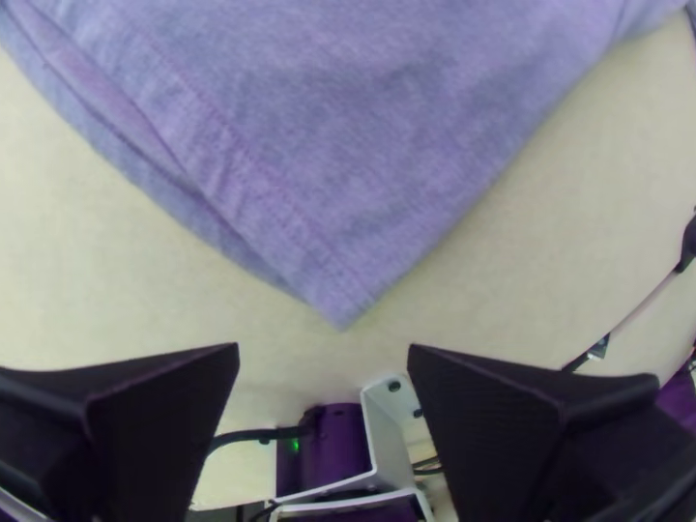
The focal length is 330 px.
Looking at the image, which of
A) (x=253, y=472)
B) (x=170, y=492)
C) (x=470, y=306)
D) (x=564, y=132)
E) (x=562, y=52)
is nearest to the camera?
(x=170, y=492)

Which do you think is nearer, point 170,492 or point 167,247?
point 170,492

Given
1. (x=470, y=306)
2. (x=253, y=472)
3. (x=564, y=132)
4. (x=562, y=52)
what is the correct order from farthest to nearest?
(x=253, y=472)
(x=470, y=306)
(x=564, y=132)
(x=562, y=52)

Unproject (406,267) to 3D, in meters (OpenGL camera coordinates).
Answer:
(0.025, -0.003, -0.141)

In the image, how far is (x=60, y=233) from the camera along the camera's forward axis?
116 millimetres

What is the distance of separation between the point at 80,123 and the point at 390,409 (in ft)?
0.740

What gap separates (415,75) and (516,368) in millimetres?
100

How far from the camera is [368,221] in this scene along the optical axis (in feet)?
0.423

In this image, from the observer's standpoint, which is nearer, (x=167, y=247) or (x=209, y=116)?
(x=209, y=116)

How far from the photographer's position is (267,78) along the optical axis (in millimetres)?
103

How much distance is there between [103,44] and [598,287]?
296 mm

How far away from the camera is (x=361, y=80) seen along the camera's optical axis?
0.106 meters

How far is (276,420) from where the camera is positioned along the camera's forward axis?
0.195 meters

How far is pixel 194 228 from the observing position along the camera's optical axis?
126 mm

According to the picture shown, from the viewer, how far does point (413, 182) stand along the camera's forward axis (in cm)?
12.3

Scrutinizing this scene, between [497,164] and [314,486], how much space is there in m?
0.182

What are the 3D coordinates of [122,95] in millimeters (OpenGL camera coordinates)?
(-85, 65, -95)

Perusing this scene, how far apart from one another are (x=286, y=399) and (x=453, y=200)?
0.475 feet

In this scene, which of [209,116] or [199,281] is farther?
[199,281]

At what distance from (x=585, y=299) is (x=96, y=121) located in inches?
11.16

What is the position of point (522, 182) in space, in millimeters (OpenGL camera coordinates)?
(80, 36, -135)

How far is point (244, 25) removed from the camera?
91 millimetres

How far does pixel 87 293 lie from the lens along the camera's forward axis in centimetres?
13.4
